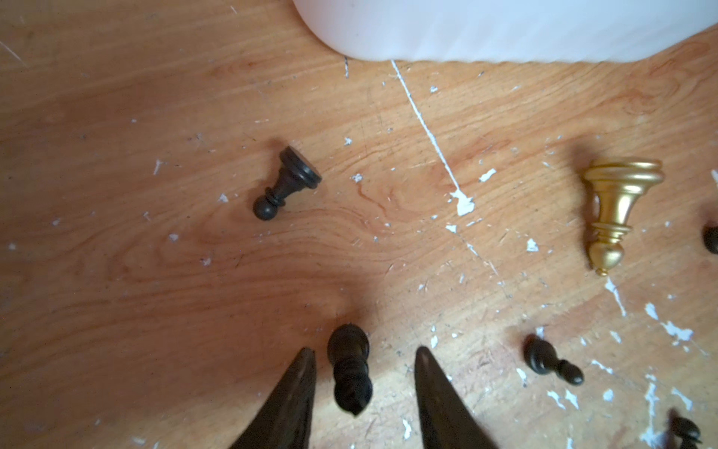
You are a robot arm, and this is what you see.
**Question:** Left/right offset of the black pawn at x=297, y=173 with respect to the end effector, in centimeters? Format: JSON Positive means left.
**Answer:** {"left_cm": 3}

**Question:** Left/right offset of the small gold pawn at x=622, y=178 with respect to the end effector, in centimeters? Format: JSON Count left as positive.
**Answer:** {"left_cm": -12}

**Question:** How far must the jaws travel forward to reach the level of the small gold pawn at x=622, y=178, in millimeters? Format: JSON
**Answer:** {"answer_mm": 54}

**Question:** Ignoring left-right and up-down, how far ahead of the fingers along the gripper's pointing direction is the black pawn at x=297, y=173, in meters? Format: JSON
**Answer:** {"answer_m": 0.04}

